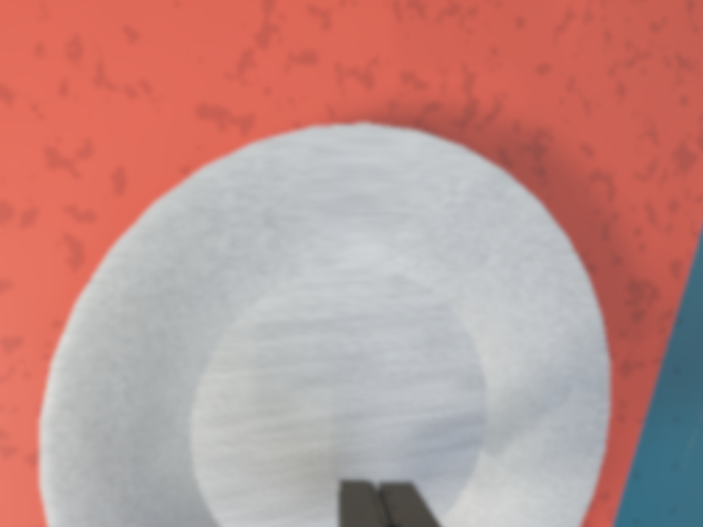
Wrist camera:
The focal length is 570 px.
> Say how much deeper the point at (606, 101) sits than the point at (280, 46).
By about 1.7 inches.
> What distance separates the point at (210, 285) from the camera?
5.7 inches, roughly.
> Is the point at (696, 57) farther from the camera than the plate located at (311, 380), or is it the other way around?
The point at (696, 57) is further.
